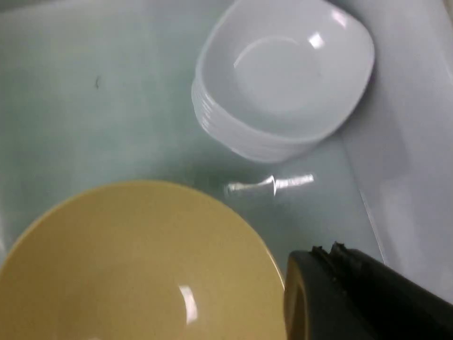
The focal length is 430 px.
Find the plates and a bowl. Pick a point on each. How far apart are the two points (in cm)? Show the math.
Plates: at (281, 75), depth ≈ 35.1 cm
Bowl: at (126, 264), depth ≈ 35.9 cm
Difference in the image plane ≈ 20.3 cm
Depth difference = 35.9 - 35.1 = 0.8 cm
Distance = √(difference in the image plane² + depth difference²) = √(20.3² + 0.8²) = 20.3 cm
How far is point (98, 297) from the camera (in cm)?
35.6
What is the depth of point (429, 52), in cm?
29.0
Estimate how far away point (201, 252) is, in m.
0.35
